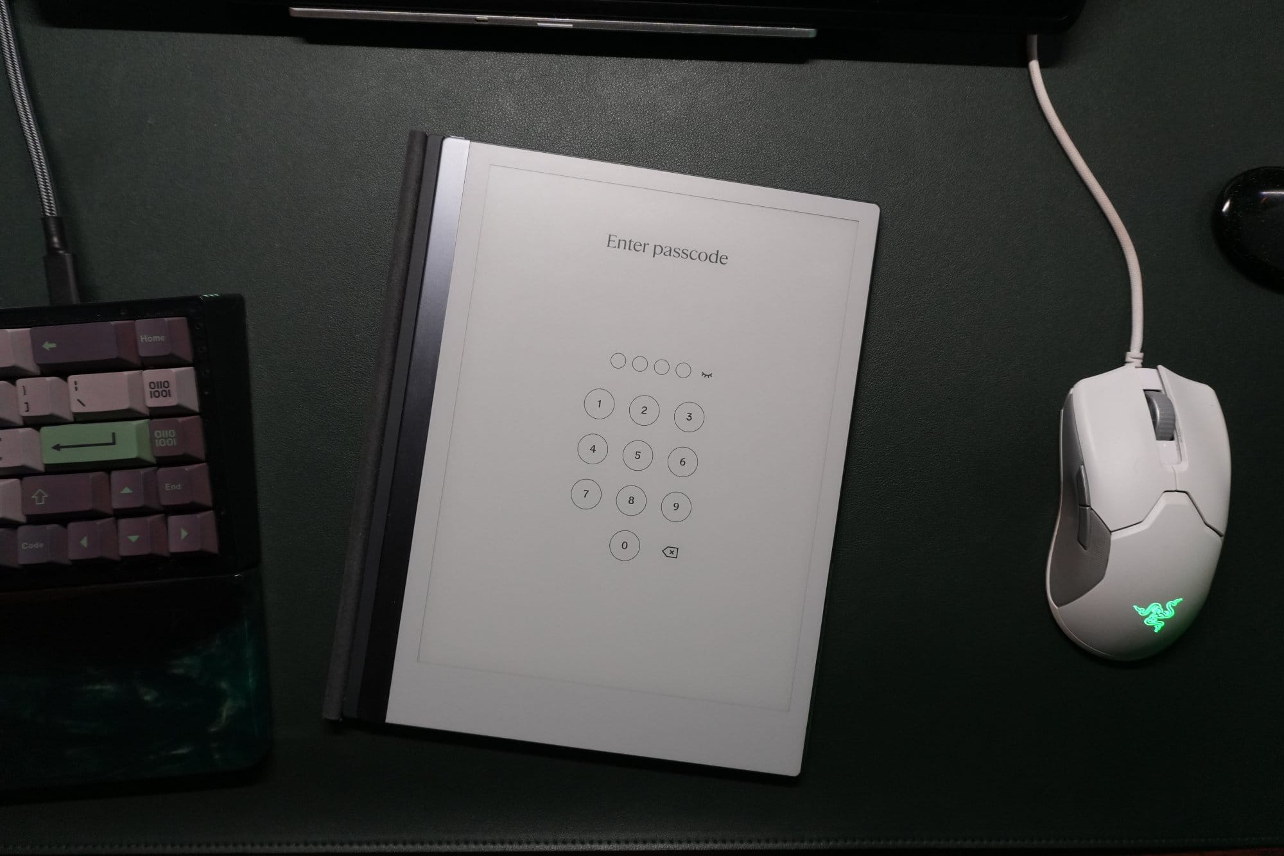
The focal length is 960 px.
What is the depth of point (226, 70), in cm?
42.1
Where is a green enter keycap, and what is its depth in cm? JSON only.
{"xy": [96, 445], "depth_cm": 37.3}
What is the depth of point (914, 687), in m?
0.42
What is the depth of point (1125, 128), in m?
0.43
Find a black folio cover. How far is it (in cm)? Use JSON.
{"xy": [373, 471], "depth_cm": 41.0}
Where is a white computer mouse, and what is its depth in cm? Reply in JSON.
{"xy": [1137, 509], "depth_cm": 39.2}
